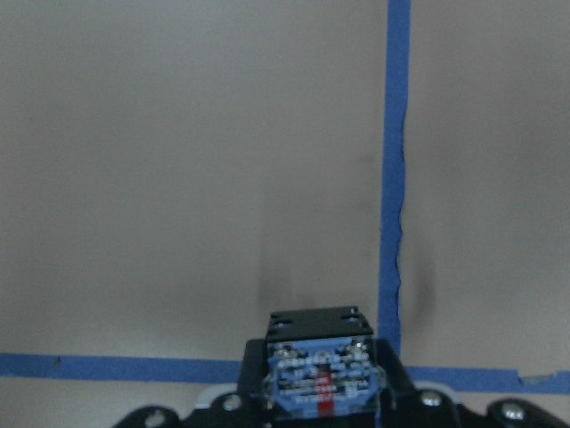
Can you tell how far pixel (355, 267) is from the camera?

6.9 inches

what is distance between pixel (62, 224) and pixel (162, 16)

3.9 inches

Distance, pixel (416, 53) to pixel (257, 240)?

4.1 inches

